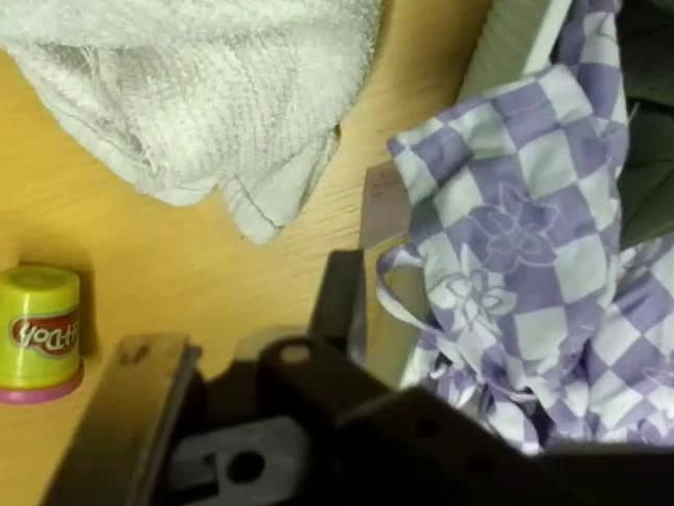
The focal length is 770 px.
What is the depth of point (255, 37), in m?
0.289
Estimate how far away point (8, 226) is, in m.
0.383
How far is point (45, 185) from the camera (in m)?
0.377
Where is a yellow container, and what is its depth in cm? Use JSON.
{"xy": [27, 369], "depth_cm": 36.2}
